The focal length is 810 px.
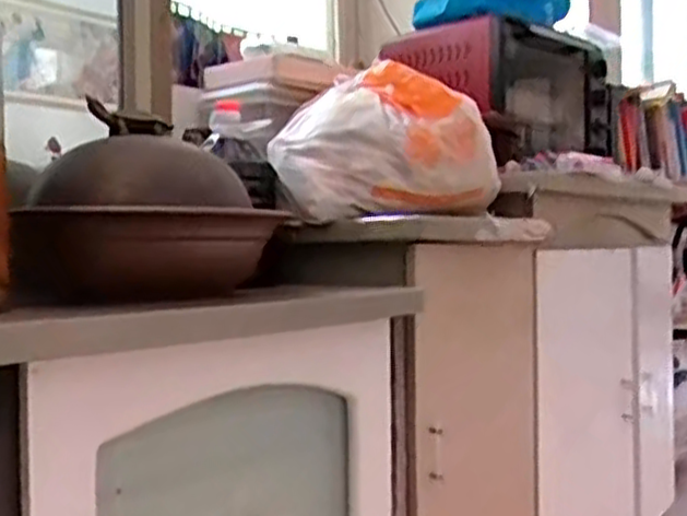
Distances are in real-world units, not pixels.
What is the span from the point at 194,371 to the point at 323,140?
0.453m

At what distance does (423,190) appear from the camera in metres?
1.177

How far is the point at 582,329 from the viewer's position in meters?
1.440

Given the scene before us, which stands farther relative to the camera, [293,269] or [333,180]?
[293,269]

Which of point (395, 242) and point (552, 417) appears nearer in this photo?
point (395, 242)

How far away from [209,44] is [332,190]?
1.947 feet

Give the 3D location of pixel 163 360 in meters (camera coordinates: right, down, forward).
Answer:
(-0.174, 0.099, 0.785)

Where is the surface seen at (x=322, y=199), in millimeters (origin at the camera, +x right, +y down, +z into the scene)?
(-29, -83, 1149)

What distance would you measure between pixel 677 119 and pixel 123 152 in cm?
218.5

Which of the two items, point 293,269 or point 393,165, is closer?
point 393,165

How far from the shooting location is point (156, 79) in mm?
1192

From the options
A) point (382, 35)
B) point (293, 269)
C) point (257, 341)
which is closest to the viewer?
point (257, 341)

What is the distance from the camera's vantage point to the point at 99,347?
2.376 ft

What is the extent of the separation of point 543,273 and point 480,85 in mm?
426

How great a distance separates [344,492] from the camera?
1.049 m

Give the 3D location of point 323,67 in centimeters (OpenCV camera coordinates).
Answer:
(-3.2, -30.8, 131.0)

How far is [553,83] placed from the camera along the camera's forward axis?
1809 mm

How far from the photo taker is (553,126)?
1.931m

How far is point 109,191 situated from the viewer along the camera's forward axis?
2.807 ft

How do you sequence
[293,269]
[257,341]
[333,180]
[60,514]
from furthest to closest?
[293,269] > [333,180] > [257,341] > [60,514]

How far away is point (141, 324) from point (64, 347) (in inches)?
3.20

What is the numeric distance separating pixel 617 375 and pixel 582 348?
12.0cm

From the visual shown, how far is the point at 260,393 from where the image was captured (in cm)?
89.4
